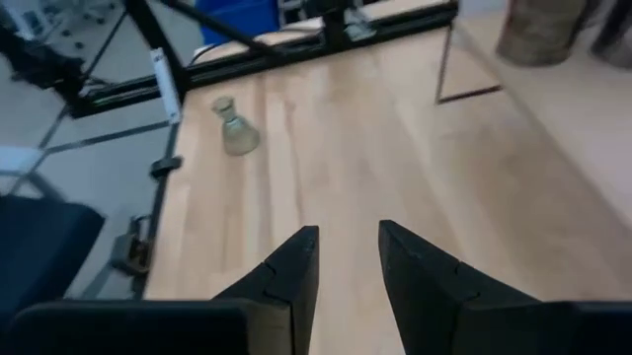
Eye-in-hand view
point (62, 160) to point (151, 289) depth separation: 171.7 cm
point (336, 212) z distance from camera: 45.9 cm
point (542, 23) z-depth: 31.5 cm
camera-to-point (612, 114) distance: 29.2 cm
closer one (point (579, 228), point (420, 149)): point (579, 228)
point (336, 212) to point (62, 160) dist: 245.4 cm
